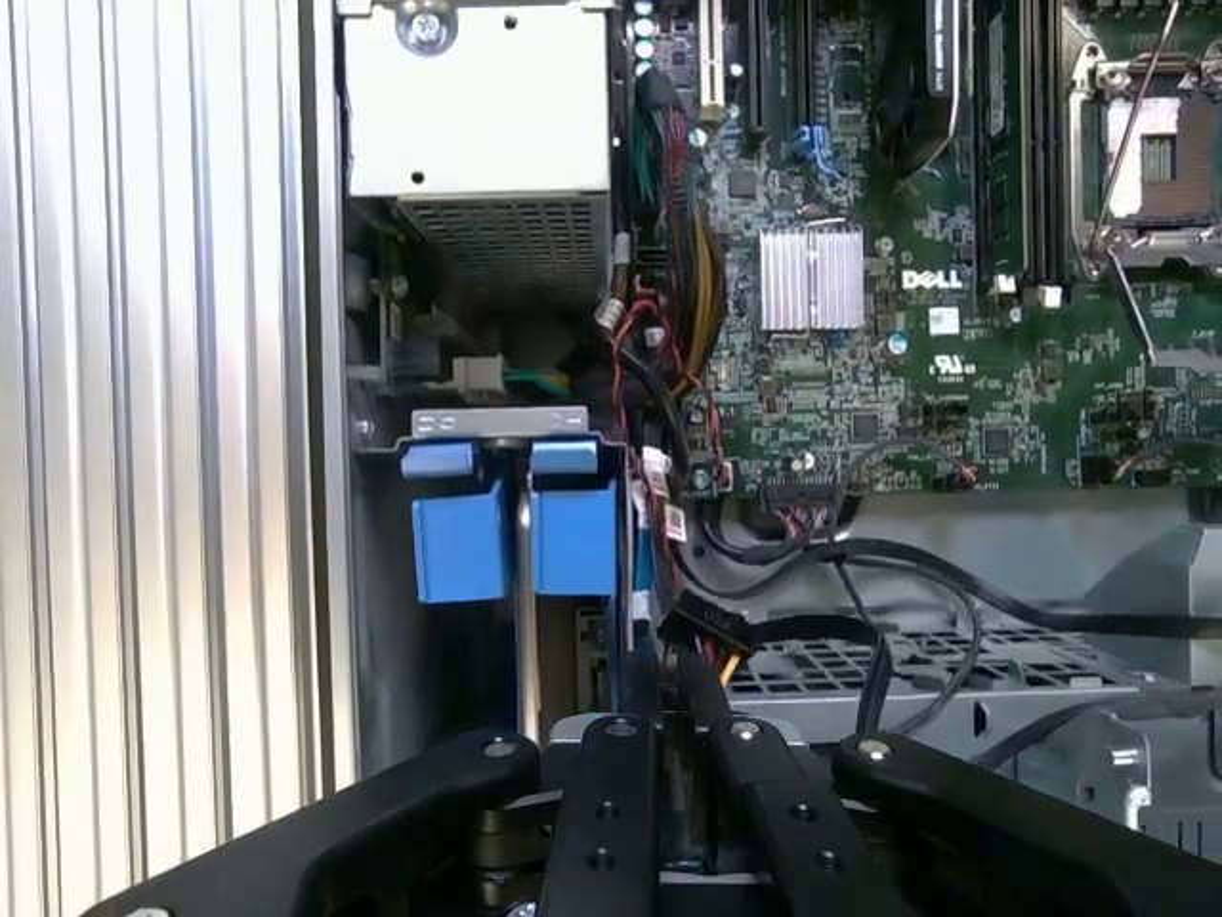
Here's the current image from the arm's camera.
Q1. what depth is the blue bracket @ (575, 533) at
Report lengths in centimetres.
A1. 19.1 centimetres

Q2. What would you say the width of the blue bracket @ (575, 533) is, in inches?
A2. 0.9 inches

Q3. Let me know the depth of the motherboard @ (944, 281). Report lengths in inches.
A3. 12.9 inches

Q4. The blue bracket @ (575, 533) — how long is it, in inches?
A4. 1.5 inches

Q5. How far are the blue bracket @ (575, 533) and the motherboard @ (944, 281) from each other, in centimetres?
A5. 22.7 centimetres

